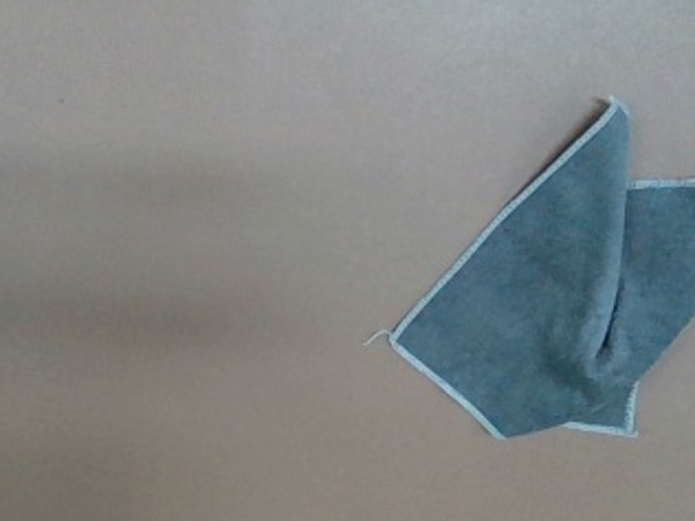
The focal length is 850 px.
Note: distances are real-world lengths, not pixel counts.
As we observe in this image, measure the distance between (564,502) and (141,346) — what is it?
34.6 centimetres

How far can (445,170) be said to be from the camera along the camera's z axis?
1.984 ft

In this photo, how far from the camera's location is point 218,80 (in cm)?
58.9

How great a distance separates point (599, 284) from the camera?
61.4 cm

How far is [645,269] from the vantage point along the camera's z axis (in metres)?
0.62

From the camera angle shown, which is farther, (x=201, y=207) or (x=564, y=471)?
(x=564, y=471)

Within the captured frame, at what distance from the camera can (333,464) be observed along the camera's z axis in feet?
2.16

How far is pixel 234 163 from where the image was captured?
1.979 feet

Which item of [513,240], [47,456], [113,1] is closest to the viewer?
[113,1]

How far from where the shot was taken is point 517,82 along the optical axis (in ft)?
1.94

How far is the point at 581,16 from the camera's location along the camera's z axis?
579 mm

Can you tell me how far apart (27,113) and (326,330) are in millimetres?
266

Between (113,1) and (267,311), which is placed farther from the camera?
(267,311)

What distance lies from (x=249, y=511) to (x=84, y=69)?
35.7 centimetres

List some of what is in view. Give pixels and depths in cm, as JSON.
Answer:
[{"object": "towel", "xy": [577, 308], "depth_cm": 62.2}]

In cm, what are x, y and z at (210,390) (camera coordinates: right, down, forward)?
(-10.5, 9.8, 64.4)

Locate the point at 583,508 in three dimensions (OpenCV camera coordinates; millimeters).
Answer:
(183, 193, 667)

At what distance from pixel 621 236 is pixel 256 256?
0.26 metres
